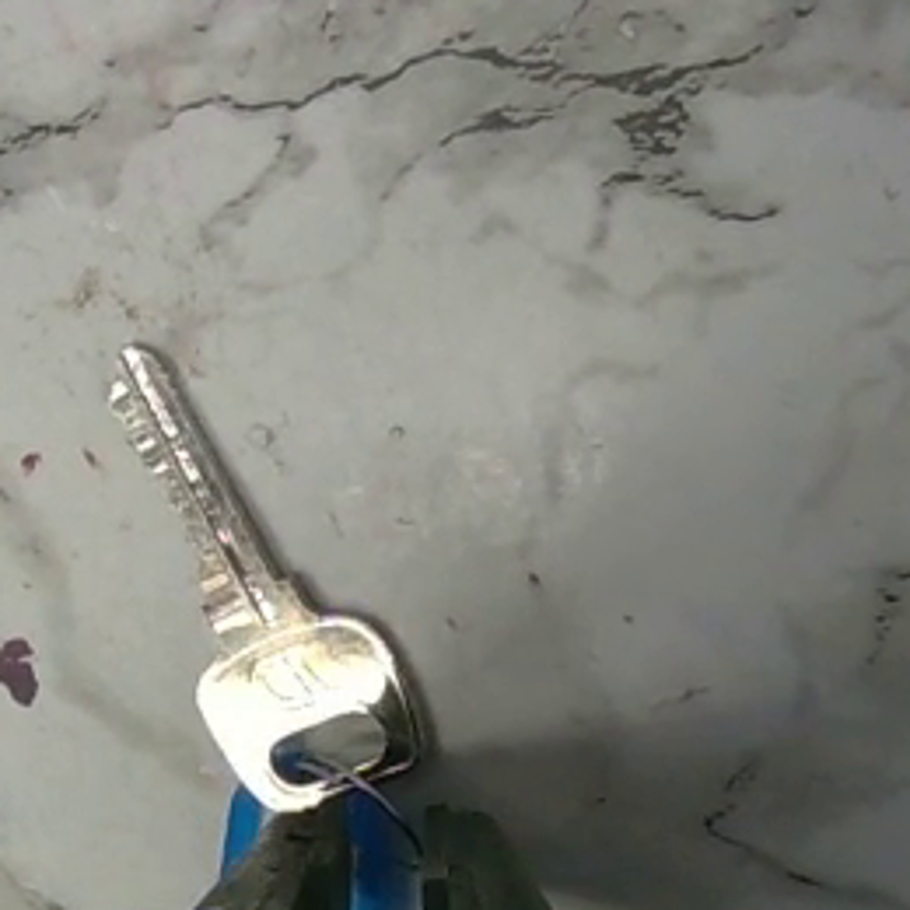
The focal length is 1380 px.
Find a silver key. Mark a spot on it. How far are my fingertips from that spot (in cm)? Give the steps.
Where the fingertips would meet: at (383, 845), depth ≈ 14.9 cm
Silver key: at (299, 691), depth ≈ 14.9 cm
Forward = object depth − fingertip depth = 14.9 − 14.9 = 0.0 cm
Right of the fingertips ≈ -0.9 cm
Down from the fingertips ≈ -1.7 cm
Straight-line distance = √(forward² + right² + down²) = √(0.0² + (-0.9)² + (-1.7)²) = 1.9 cm
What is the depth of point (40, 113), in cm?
13.4
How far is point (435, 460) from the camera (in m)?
0.13
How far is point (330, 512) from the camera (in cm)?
14.1
